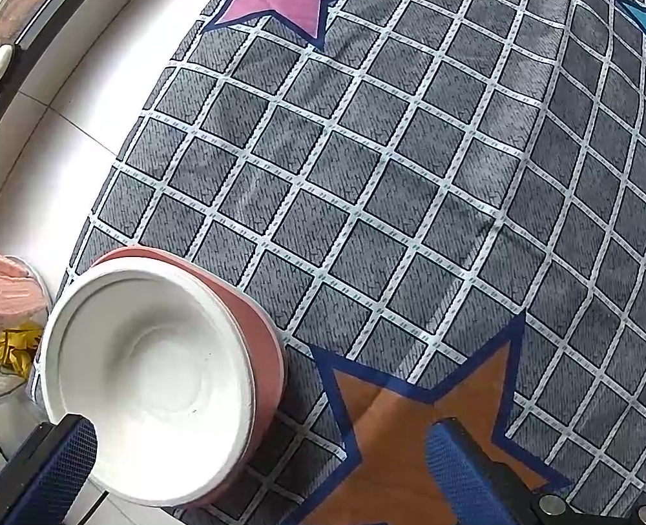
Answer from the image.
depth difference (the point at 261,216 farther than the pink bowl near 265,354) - 5.6 cm
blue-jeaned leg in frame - N
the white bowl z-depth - 20.8 cm
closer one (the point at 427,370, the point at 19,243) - the point at 427,370
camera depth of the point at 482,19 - 23.2 cm
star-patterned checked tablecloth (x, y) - 449,134
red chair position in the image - not found
